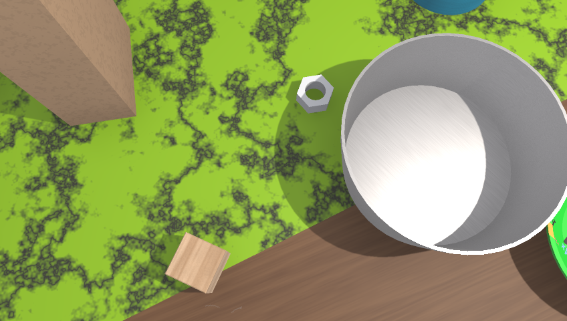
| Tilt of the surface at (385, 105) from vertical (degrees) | 90 |
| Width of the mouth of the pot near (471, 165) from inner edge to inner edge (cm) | 14.5 |
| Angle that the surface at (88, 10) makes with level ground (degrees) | 90 |
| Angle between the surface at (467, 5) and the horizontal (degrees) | 90 |
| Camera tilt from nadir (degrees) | 16 |
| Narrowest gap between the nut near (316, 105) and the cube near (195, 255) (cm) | 12.5 |
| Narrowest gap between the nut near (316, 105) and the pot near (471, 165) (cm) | 2.1 |
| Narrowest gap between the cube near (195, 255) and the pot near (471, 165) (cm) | 9.4 |
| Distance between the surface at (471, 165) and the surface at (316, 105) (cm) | 12.7 |
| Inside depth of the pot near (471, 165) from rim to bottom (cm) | 5.9 |
